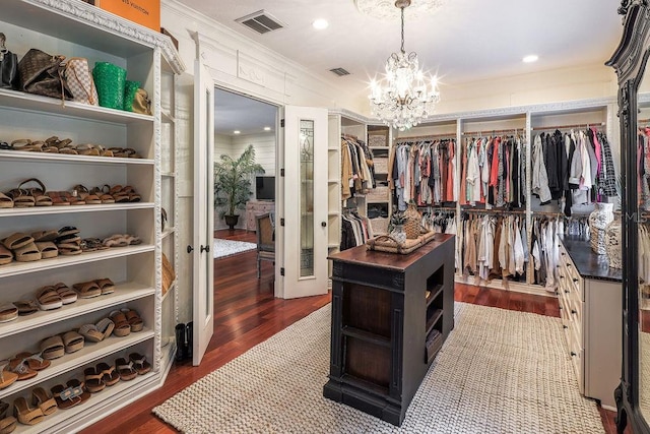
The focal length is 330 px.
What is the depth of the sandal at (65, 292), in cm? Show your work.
Edges: (61, 282), (72, 303)
Actual size ≈ 13.7 cm
Size in pixels = √((72 - 61)² + (303 - 282)²) = 24 px
Distance from the camera = focal length · actual size / size in pixels = 330 · 13.7 / 24 = 188.4 cm
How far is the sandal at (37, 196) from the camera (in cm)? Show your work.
Edges: (25, 179), (51, 205)
Actual size ≈ 19.4 cm
Size in pixels = √((51 - 25)² + (205 - 179)²) = 37 px
Distance from the camera = focal length · actual size / size in pixels = 330 · 19.4 / 37 = 173.0 cm
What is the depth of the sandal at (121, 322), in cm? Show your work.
Edges: (118, 310), (123, 336)
Actual size ≈ 17.4 cm
Size in pixels = √((123 - 118)² + (336 - 310)²) = 26 px
Distance from the camera = focal length · actual size / size in pixels = 330 · 17.4 / 26 = 220.8 cm
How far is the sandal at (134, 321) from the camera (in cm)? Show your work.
Edges: (127, 308), (139, 331)
Actual size ≈ 17.2 cm
Size in pixels = √((139 - 127)² + (331 - 308)²) = 26 px
Distance from the camera = focal length · actual size / size in pixels = 330 · 17.2 / 26 = 218.3 cm
